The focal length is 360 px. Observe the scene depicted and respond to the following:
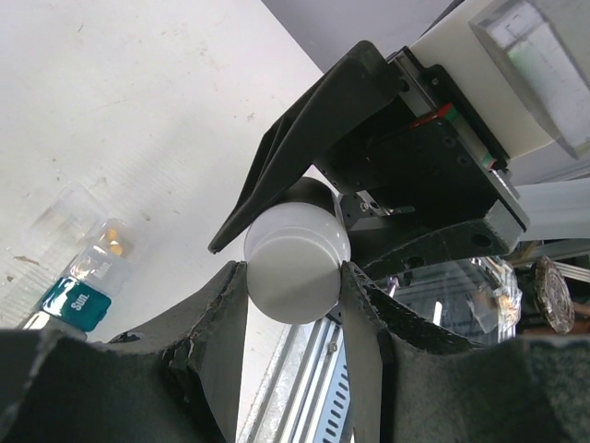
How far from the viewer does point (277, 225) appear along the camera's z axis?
15.1 cm

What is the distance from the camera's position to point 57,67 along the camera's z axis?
32.0 centimetres

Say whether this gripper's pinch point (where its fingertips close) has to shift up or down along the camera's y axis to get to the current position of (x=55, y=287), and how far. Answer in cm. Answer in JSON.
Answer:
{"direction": "down", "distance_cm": 2.6}

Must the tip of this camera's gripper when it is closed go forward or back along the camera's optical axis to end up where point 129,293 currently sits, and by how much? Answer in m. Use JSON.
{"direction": "forward", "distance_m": 0.156}

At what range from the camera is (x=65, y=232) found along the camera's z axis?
28.7 cm

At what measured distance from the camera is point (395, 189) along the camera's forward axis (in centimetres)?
17.8

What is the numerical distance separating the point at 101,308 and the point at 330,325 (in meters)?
0.270

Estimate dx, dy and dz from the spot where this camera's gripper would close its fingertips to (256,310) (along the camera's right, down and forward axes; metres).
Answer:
(-0.041, 0.073, 0.236)

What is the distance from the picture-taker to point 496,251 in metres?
0.142

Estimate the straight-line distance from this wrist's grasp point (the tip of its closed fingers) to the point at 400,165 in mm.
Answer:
66

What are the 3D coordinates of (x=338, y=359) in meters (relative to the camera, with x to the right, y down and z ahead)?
(0.053, 0.165, 0.443)

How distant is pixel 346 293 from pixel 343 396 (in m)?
0.370

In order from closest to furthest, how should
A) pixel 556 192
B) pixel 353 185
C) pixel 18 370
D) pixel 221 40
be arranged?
pixel 18 370 < pixel 353 185 < pixel 221 40 < pixel 556 192

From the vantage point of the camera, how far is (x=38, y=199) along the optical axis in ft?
0.923

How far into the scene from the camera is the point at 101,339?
283 millimetres

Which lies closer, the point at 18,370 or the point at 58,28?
the point at 18,370

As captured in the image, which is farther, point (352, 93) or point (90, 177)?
point (90, 177)

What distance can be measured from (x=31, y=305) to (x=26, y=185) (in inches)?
3.69

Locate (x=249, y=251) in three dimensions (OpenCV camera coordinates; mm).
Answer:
(-19, 11, 154)

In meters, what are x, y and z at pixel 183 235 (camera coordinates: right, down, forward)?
(-0.109, 0.010, 0.353)

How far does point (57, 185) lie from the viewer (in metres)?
0.293

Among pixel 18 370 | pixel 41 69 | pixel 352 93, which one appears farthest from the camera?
pixel 41 69

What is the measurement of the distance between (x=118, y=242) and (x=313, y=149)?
0.232 m

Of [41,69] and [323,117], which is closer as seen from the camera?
[323,117]

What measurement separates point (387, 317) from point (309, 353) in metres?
0.355

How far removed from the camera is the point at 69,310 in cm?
25.4

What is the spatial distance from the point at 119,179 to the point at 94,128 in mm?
51
